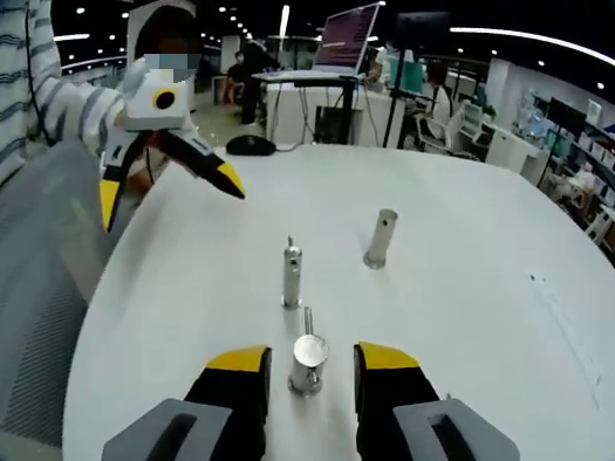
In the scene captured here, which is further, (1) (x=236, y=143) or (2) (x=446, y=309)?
(1) (x=236, y=143)

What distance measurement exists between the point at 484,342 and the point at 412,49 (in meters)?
2.023

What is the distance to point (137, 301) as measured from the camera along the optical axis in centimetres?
20.1

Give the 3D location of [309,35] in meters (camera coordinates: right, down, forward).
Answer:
(0.064, -4.320, 4.261)

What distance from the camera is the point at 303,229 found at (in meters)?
0.312

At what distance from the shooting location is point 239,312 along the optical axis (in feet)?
0.687

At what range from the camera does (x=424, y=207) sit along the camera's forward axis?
38.7cm

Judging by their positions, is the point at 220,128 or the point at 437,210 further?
the point at 220,128

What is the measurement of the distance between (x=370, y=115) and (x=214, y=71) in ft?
13.757

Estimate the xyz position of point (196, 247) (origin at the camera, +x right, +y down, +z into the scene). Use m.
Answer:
(-0.130, 0.019, 0.271)

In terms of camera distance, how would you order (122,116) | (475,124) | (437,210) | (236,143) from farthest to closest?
(475,124) > (236,143) > (437,210) > (122,116)

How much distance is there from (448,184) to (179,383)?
1.888 ft

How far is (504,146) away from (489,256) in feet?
10.581

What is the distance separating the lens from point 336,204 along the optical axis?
1.209 feet

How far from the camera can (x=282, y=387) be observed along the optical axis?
15.8cm

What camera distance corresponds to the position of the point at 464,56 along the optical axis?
3.647 metres

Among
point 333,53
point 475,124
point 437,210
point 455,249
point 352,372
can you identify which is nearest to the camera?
point 352,372

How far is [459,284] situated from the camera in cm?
25.0

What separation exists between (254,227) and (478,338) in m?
0.291

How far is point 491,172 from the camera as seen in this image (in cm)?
63.3

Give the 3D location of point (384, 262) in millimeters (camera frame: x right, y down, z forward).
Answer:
(87, 36, 269)

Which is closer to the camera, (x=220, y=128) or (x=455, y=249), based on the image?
(x=455, y=249)

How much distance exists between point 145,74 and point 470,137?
3900 mm
